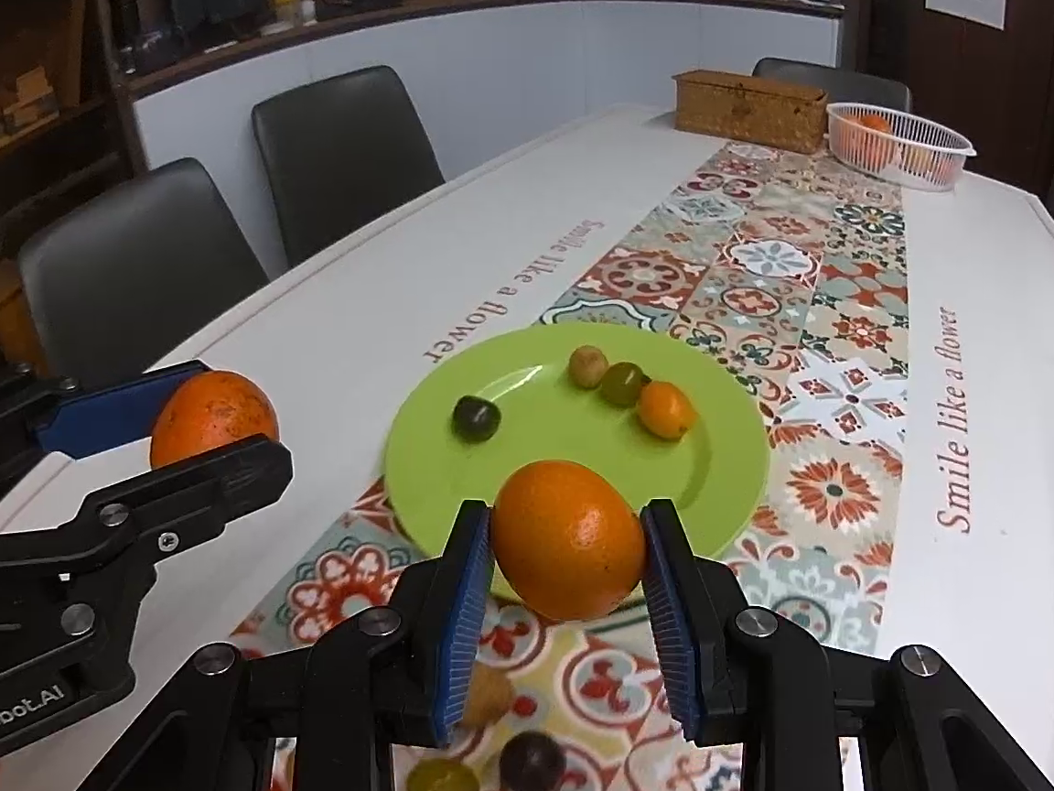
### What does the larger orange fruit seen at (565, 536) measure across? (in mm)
35

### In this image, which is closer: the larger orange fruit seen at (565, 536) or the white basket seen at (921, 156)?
larger orange fruit

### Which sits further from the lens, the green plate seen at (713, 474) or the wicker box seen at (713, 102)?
wicker box

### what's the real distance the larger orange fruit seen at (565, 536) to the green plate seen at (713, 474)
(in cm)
21.2

